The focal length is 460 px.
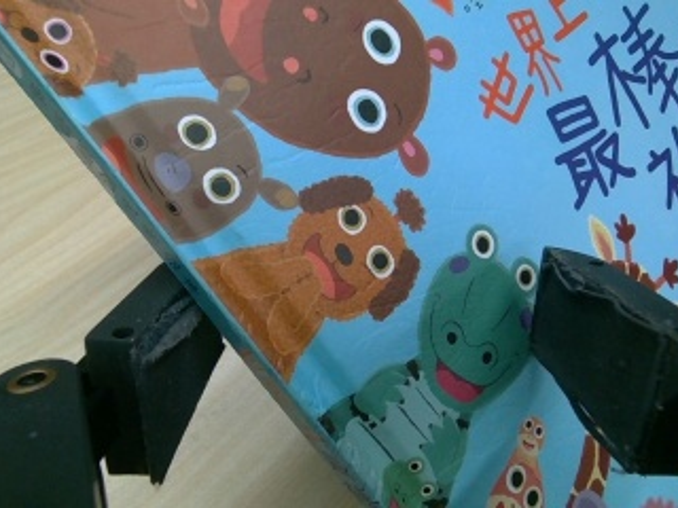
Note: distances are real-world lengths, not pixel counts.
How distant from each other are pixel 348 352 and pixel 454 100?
56 mm

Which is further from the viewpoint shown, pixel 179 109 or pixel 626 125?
pixel 626 125

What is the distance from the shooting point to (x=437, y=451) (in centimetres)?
8.5

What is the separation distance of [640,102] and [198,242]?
0.413 ft

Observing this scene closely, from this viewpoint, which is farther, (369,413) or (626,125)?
(626,125)

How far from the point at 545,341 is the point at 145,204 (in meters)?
0.075

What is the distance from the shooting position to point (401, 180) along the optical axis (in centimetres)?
8.7

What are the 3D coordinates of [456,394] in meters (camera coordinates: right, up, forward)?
(0.022, -0.027, 0.087)

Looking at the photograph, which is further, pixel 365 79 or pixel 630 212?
pixel 630 212

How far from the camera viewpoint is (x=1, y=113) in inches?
11.20

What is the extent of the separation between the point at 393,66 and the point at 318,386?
6.1 cm

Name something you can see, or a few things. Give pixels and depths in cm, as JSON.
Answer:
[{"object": "book", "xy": [528, 138], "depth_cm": 10.2}]

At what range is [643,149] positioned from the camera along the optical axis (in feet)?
0.407

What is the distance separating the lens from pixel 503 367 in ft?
0.302

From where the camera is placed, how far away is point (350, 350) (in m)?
0.079

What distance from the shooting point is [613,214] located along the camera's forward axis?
0.371ft

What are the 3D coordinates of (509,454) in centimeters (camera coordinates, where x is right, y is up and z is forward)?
(3.4, -4.0, 9.1)

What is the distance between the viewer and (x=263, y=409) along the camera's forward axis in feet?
0.585
